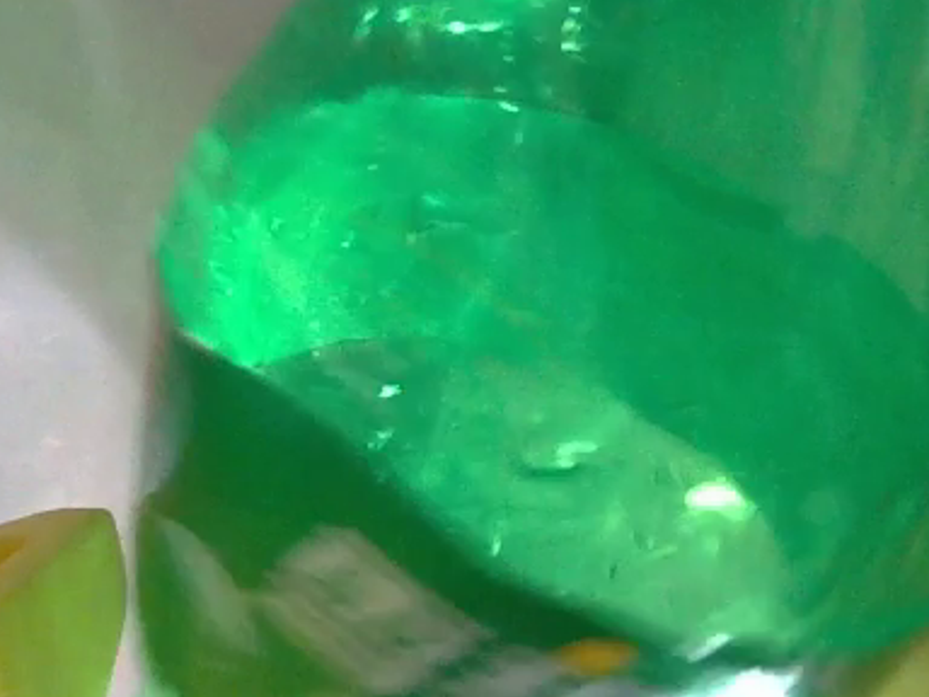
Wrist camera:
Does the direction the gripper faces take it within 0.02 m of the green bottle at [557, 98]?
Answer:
No.
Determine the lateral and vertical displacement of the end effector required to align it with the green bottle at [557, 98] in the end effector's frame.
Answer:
0.007 m right, 0.046 m up.
